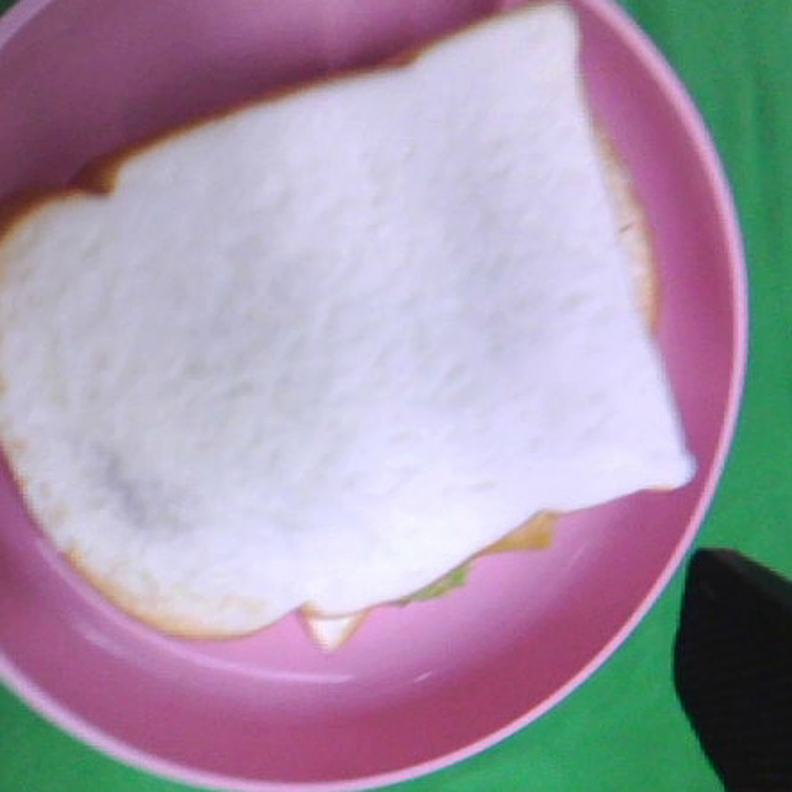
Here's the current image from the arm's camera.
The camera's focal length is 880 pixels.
Do you know how wide the bread slice at 338,339 is? Give it in centimetres. Digits only.
15.3
How far into the scene is the plate, counting from the camera? Give it in centimetres. Digits only.
17.9
